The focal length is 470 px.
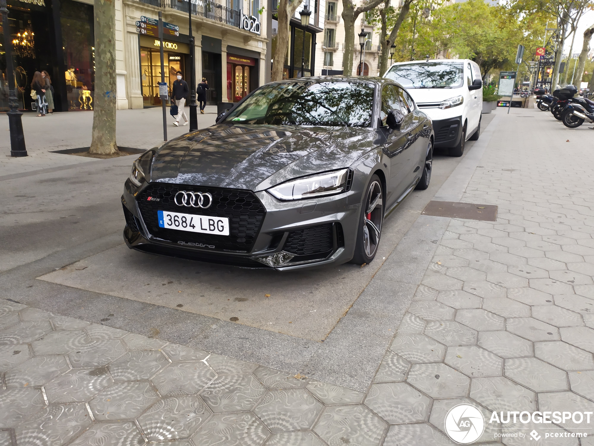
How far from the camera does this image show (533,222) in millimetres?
5227

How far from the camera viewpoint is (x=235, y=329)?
280 centimetres

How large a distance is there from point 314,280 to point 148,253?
4.07 ft

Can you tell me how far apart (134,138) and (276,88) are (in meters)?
8.10

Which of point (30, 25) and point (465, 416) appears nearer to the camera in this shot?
point (465, 416)

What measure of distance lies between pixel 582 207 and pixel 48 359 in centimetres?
603

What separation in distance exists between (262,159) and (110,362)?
159 cm

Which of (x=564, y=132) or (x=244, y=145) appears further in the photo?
(x=564, y=132)

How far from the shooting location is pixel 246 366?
243cm

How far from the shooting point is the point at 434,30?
160ft

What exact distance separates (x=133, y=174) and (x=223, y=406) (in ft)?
6.70

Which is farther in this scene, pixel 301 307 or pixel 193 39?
pixel 193 39

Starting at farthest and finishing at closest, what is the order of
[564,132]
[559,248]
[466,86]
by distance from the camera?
[564,132], [466,86], [559,248]

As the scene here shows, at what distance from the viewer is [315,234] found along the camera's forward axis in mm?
3129

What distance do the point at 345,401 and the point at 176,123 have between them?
49.5 feet

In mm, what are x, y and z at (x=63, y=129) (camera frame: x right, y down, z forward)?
(-6553, -2622, 13258)

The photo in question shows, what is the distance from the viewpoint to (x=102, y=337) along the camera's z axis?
267cm

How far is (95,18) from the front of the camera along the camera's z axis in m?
8.80

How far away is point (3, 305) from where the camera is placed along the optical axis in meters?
3.03

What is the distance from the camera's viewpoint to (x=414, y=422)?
205 cm

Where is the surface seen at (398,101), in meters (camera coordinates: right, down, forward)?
(1.15, -1.37, 5.34)

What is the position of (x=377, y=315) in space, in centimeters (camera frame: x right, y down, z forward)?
(51, 59, 301)

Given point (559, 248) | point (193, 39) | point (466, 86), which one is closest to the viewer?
point (559, 248)
